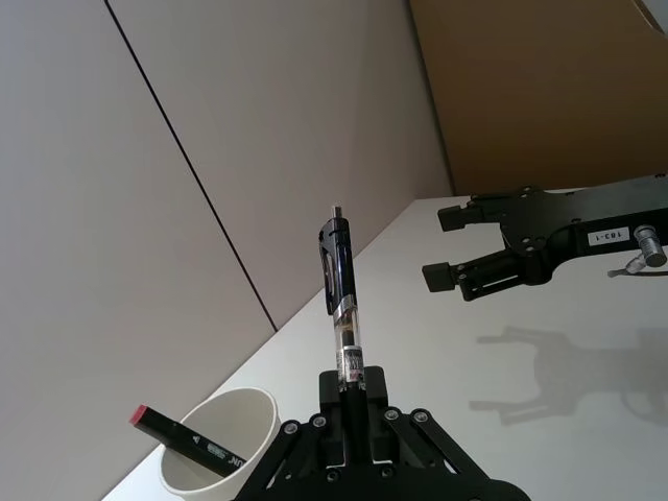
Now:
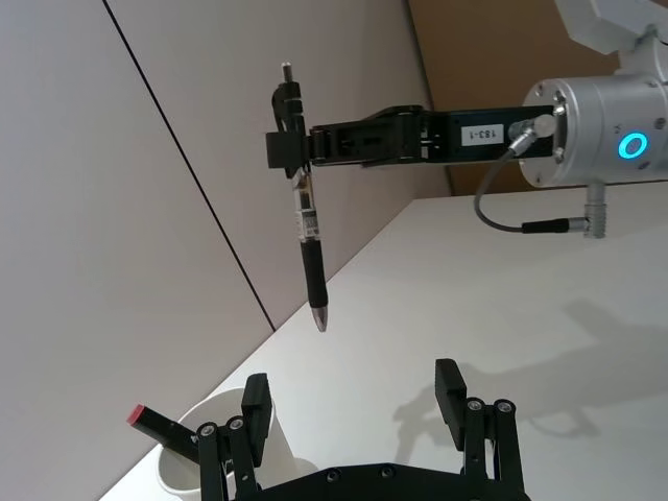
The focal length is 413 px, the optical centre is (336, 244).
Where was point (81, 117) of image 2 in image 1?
[82, 116]
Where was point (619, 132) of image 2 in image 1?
moved
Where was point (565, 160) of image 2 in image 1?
moved
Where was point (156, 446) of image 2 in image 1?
[157, 446]
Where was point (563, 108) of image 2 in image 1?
moved
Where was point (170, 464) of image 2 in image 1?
[173, 465]
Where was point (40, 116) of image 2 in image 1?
[40, 115]
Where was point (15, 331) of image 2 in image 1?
[16, 331]
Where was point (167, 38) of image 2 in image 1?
[168, 37]
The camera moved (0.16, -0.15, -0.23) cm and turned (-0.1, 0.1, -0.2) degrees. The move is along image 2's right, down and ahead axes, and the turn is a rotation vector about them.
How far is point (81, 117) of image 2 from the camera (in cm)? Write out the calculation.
Same point in image 1: (82, 116)
Lens distortion: small
Corrected for the turn = (82, 116) rotated by (0.1, -0.1, 0.2) degrees = (81, 114)
Parallax in y = 114 - 117 = -3 px, too small to triangulate
Depth: about 40.7 cm
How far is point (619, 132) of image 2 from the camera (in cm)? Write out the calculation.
Same point in image 1: it moved, so can't triangulate
Depth: about 19.5 cm
